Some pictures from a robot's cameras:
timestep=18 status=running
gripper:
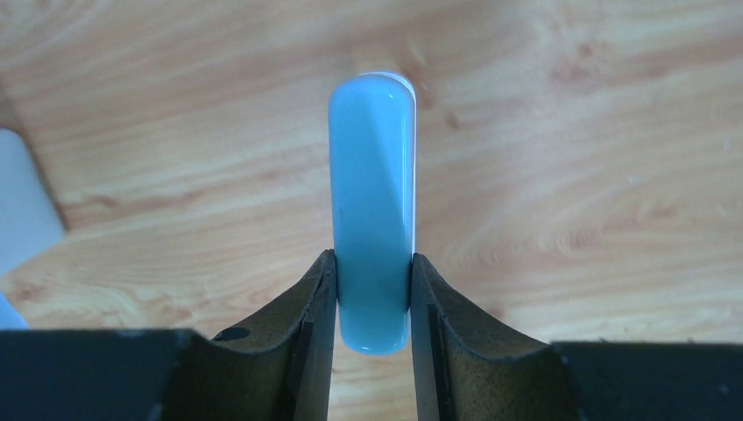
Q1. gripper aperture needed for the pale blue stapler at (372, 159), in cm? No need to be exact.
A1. 3

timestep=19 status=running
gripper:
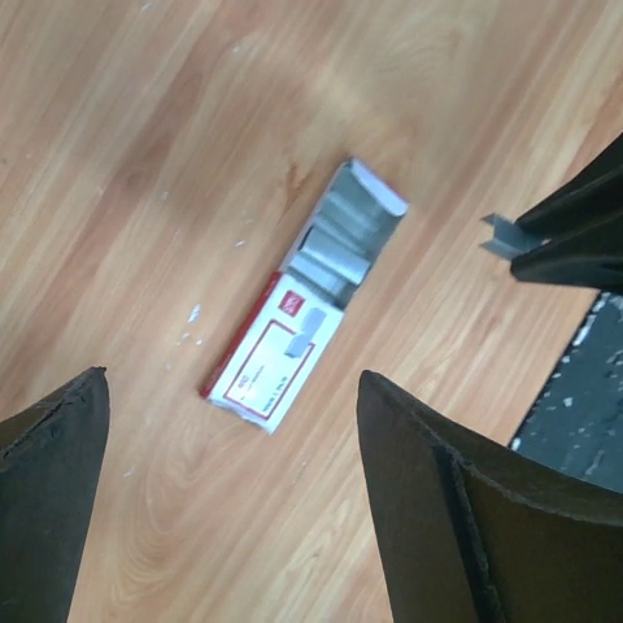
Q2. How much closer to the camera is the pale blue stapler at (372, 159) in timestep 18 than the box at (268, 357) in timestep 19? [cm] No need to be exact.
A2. 14

